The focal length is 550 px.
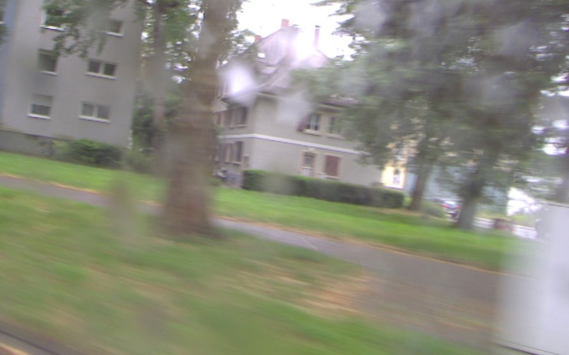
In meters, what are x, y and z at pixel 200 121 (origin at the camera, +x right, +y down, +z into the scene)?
(-1.17, -0.74, 7.47)

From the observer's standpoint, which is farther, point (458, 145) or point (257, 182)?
point (257, 182)

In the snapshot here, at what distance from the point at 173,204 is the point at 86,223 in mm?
1257

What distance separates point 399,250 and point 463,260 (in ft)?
3.75

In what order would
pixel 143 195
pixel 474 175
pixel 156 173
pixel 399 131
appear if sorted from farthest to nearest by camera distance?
pixel 399 131, pixel 156 173, pixel 474 175, pixel 143 195

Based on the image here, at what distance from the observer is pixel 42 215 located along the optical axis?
7975 millimetres

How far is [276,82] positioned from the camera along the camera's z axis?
40550 mm

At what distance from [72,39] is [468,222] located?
2563cm

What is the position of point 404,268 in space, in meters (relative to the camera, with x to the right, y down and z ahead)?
(1.87, 1.38, 8.93)

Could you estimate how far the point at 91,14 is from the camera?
28.9 metres

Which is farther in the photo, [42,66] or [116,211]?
[42,66]

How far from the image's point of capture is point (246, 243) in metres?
7.83

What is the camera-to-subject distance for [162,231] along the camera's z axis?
24.6 feet

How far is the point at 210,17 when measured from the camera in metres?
7.36

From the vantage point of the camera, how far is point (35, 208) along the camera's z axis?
28.8 ft

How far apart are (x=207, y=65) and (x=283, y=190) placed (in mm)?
29030

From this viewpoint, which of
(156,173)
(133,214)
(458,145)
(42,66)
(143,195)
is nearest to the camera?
(133,214)

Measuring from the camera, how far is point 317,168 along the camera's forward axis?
41.1m

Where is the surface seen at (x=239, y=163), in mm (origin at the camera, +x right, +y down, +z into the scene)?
(-3545, -1057, 42064)

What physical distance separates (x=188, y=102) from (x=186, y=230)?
1724 mm

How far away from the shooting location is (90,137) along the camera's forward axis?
3442 cm

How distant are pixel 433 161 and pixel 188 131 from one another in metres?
20.9

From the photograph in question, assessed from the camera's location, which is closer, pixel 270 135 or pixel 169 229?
pixel 169 229
